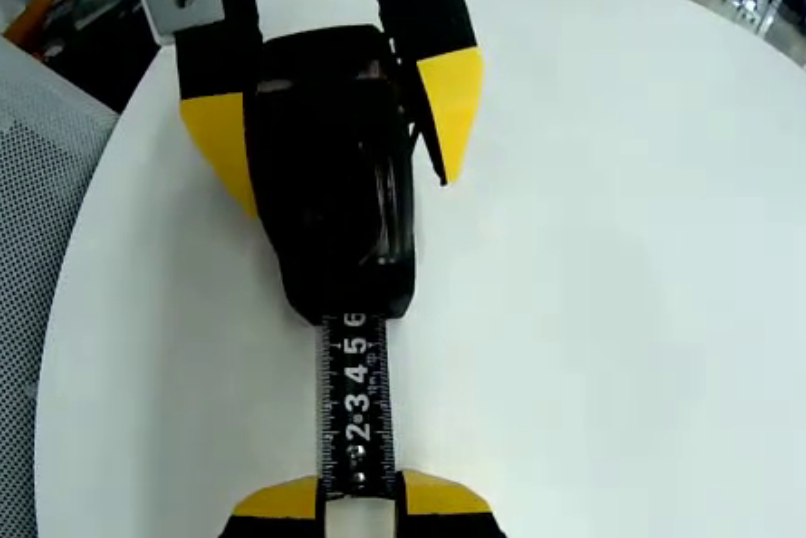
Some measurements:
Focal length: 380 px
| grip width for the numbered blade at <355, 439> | 0.9 inches |
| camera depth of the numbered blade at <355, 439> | 4.6 inches |
